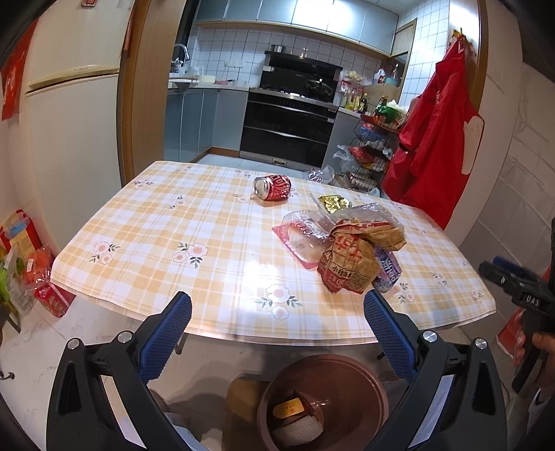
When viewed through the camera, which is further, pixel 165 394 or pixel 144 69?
pixel 144 69

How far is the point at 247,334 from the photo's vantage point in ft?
0.91

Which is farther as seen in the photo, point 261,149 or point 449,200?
point 261,149

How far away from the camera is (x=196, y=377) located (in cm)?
56.7

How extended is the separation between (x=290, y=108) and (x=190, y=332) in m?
2.12

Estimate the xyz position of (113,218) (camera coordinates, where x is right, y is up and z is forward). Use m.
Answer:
(-0.388, 0.030, 0.400)

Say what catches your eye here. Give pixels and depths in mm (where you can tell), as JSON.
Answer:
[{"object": "red can", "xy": [272, 187], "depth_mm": 575}, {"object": "blue snack wrapper", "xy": [389, 269], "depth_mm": 393}, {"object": "clear plastic tray", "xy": [305, 232]}, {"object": "red garment", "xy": [437, 132], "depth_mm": 634}, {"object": "brown bin", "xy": [323, 402], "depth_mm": 424}, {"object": "fridge", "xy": [73, 114]}]

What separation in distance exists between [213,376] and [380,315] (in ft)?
2.39

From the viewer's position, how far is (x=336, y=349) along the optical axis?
750mm

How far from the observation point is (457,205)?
0.72 metres

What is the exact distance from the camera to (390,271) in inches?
15.38

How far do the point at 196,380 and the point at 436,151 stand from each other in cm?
127.7

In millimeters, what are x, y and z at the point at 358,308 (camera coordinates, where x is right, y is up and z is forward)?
(150, -141, 350)

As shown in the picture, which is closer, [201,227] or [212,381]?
[201,227]

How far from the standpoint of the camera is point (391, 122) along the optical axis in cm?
131.7

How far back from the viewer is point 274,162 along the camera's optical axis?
2244mm

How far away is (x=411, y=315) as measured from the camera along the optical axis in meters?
0.35

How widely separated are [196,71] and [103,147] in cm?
187.2
